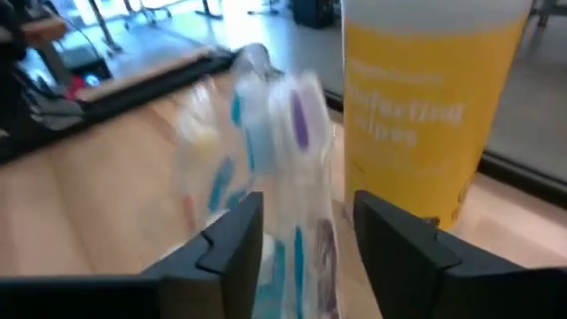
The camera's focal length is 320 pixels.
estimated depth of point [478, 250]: 6.7 centimeters
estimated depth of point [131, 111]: 53.2 centimeters
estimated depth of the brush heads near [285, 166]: 14.5 centimeters
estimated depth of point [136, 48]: 328.6 centimeters
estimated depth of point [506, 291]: 4.6 centimeters
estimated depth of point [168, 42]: 332.9 centimeters
